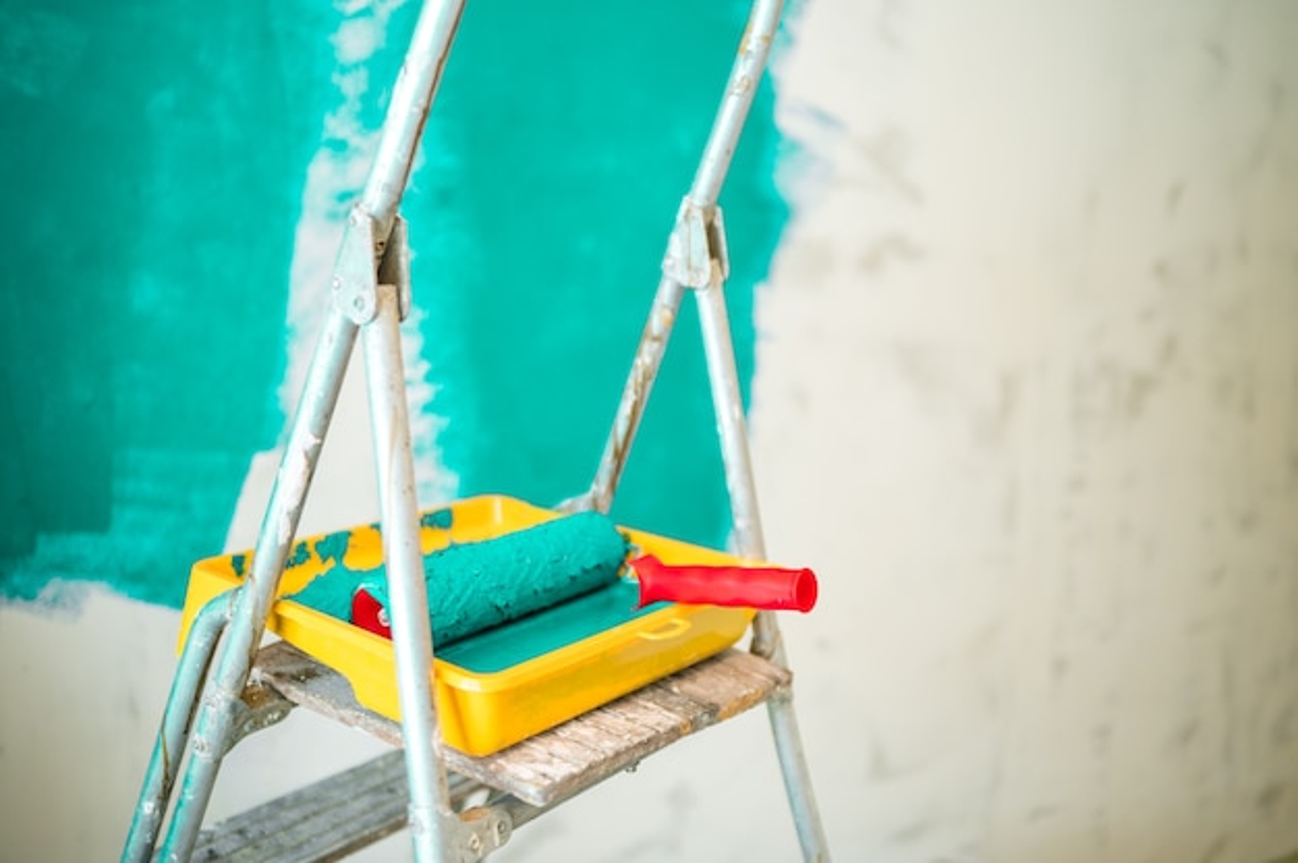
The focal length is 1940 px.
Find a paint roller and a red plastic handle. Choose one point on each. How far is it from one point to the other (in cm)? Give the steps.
Paint roller: pixel (571, 575), depth: about 137.3 cm
Red plastic handle: pixel (726, 586), depth: about 125.8 cm
Difference across the image: about 10.5 cm
Depth difference = 137.3 - 125.8 = 11.5 cm
Distance = sqrt(difference across the image^2 + depth difference^2) = sqrt(10.5^2 + 11.5^2) = 15.6 cm
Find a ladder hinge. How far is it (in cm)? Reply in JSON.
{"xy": [697, 247], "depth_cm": 139.4}
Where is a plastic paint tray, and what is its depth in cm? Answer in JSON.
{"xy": [504, 654], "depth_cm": 129.4}
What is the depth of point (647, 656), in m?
1.285
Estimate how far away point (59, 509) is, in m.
1.539
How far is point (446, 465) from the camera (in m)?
1.706
